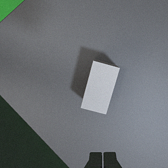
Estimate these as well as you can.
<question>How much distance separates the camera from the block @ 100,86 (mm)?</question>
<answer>about 332 mm</answer>
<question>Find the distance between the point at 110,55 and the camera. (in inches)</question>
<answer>about 14.9 in</answer>
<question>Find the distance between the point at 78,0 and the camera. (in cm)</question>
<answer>about 36.2 cm</answer>
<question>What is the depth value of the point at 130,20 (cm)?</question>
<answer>about 36.4 cm</answer>
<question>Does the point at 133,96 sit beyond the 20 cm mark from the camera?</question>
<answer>yes</answer>
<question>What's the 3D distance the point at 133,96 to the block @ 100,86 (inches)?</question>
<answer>about 4.1 in</answer>
